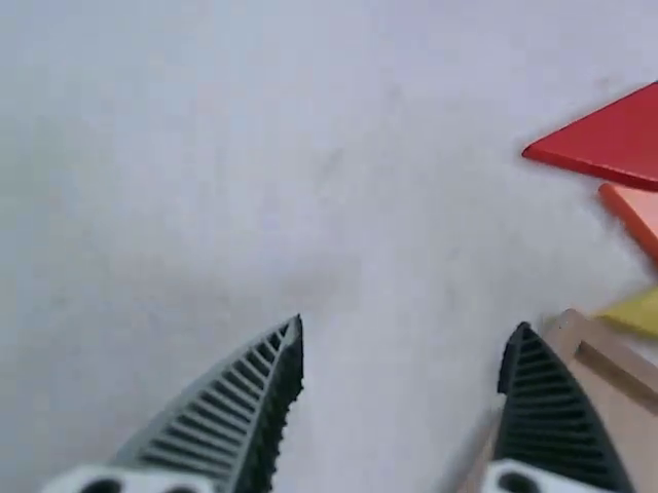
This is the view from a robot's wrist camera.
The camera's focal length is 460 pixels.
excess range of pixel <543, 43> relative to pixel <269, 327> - 0.070 m.
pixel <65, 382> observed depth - 0.166 m.
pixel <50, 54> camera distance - 0.219 m.
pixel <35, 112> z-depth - 0.207 m.
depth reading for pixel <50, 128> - 0.204 m.
